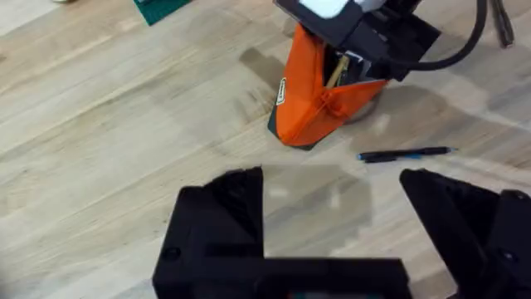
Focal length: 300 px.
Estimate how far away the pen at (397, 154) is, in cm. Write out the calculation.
Real size ≈ 13.7 cm
Edges: (358, 158), (450, 151)
Size in pixels = √((450 - 358)² + (158 - 151)²) = 92 px
Distance = focal length · real size / size in pixels = 300 · 13.7 / 92 = 44.7 cm
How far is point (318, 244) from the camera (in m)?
0.447
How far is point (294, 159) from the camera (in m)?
0.461
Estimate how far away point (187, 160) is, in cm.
46.6
